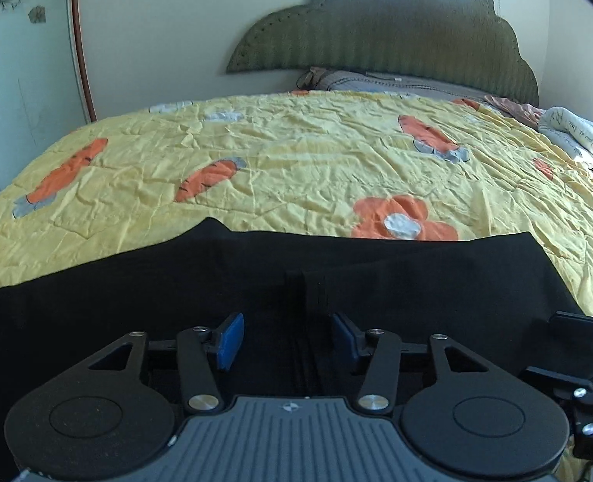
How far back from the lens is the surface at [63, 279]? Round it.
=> Approximately 16 centimetres.
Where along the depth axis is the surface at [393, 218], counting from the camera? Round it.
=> Approximately 25 centimetres.
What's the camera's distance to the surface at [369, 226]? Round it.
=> Approximately 24 centimetres.
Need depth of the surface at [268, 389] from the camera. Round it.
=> Approximately 13 centimetres.
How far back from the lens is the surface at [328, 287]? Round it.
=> Approximately 17 centimetres.
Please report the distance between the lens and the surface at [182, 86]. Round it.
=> Approximately 118 centimetres.
